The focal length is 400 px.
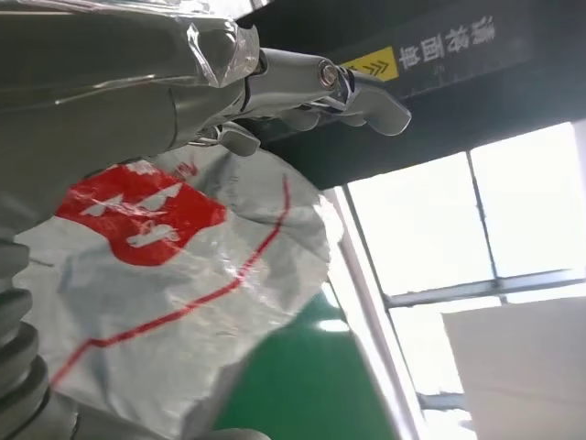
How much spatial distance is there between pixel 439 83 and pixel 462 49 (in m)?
0.03

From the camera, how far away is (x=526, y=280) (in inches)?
83.12

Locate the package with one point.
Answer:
(182, 276)

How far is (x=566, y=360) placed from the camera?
1946 mm

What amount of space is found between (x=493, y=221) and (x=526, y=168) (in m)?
0.33

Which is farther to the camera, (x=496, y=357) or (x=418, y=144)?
(x=496, y=357)

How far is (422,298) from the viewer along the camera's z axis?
2.39 m

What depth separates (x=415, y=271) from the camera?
2417 mm

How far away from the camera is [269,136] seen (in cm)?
32.7

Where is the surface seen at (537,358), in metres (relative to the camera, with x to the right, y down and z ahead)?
(1.286, 0.729, 2.006)

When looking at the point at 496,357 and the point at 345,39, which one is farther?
the point at 496,357

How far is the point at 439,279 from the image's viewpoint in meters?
2.37

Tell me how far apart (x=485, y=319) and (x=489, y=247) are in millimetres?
400

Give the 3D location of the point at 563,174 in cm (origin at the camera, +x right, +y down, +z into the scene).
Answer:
(133.3, -22.4, 188.8)

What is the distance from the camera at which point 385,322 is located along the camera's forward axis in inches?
98.25

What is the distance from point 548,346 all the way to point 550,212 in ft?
2.26

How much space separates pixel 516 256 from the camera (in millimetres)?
2132
